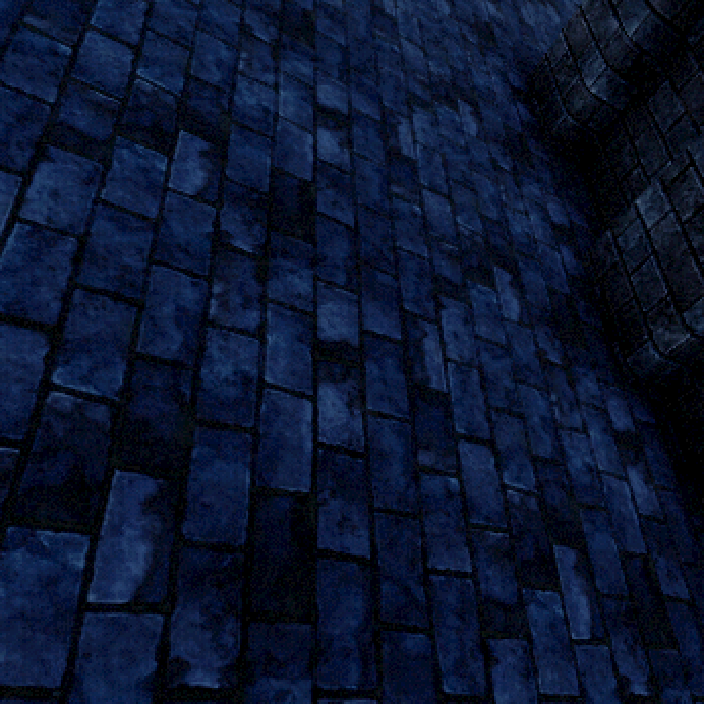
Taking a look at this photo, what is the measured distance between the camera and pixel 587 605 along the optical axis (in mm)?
2174

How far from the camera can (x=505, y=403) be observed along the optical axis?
2.65 meters

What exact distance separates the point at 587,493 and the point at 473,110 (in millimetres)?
2696

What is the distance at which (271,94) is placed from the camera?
3204 millimetres

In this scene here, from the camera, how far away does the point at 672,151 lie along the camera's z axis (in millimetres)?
3786

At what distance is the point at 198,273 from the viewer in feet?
7.61

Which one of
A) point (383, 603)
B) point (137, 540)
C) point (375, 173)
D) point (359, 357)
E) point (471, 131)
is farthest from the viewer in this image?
point (471, 131)

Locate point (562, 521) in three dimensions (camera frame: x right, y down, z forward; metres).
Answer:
(0.82, 0.66, 2.38)

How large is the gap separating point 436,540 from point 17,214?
1.59 meters

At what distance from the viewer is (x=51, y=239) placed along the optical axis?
2.14 meters

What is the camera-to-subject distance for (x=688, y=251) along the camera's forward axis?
3.07 meters

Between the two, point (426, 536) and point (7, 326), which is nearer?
point (7, 326)

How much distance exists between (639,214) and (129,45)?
254 centimetres

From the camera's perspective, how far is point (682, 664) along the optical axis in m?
2.20

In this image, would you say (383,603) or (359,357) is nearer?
(383,603)

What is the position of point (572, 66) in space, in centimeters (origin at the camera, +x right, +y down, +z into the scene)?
(154, -193, 452)

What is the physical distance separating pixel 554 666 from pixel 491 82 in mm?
3982

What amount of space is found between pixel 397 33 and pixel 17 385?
348 cm

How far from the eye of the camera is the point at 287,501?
6.30 ft

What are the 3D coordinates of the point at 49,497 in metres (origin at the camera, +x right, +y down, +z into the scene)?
(-0.71, 0.36, 1.65)

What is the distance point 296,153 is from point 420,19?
2.28 m

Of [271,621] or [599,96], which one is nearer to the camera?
[271,621]

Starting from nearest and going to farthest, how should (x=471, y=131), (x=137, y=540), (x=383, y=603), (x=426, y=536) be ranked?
1. (x=137, y=540)
2. (x=383, y=603)
3. (x=426, y=536)
4. (x=471, y=131)
